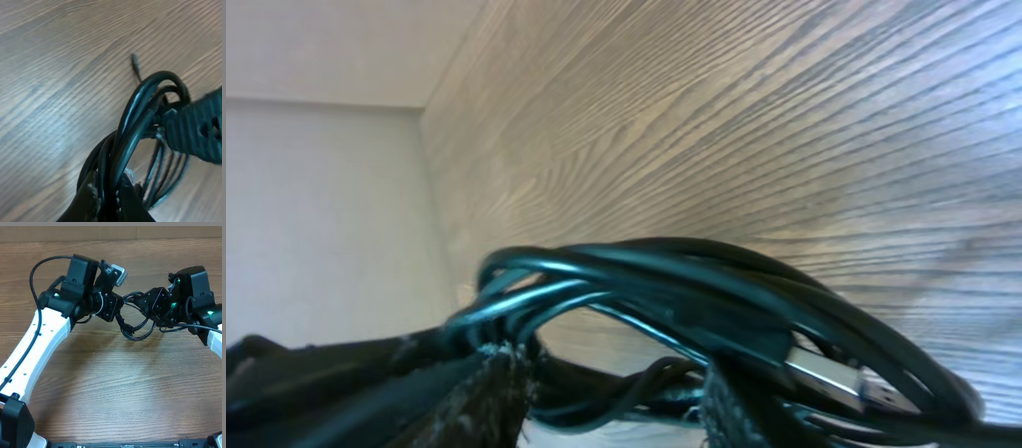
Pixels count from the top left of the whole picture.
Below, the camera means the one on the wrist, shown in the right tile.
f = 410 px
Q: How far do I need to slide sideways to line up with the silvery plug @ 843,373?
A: Roughly 0.053m right for the silvery plug @ 843,373.
